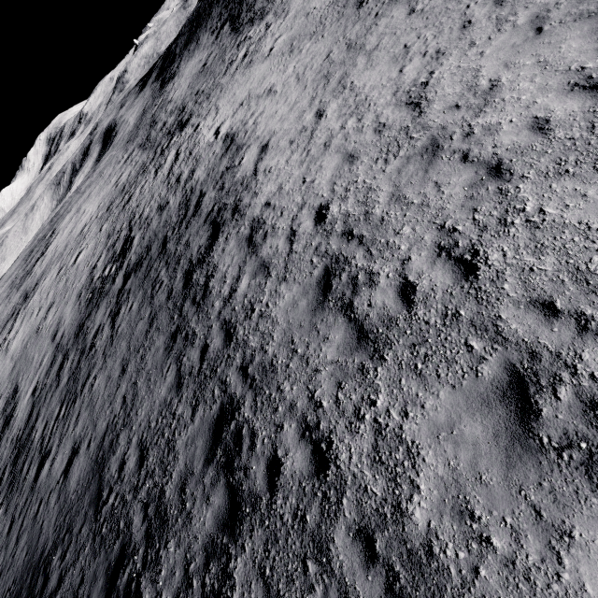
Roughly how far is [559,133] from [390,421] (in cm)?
597

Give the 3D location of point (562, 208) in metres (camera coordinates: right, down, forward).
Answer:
(4.16, -1.43, 4.73)

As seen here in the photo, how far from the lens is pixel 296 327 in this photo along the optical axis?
22.3 feet

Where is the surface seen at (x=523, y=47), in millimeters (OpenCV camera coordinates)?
(5305, -5945, 7059)

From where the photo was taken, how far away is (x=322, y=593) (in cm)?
421

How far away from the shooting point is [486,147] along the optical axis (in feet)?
20.3

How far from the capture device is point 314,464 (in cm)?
511

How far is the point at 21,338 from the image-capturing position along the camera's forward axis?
22719 mm

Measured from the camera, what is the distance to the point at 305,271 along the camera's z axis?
752 centimetres

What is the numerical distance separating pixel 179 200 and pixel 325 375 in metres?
14.1

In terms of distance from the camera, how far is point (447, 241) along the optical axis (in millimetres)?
5594

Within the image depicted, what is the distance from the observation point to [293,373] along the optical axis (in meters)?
6.24

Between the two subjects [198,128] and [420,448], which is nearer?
[420,448]

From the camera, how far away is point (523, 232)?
16.0 feet

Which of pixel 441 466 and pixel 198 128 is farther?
pixel 198 128

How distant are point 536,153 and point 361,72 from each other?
859 cm

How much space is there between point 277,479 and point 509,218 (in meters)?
6.15

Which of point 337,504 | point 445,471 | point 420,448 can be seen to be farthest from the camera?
point 337,504

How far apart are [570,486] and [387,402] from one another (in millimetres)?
2238

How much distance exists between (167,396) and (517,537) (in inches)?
325

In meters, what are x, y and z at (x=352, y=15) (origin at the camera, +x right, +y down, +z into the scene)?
(2.72, -14.37, 15.15)

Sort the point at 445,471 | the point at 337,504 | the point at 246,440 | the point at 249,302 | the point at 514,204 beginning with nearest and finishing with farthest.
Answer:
the point at 445,471, the point at 337,504, the point at 514,204, the point at 246,440, the point at 249,302

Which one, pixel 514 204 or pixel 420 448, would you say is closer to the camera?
pixel 420 448
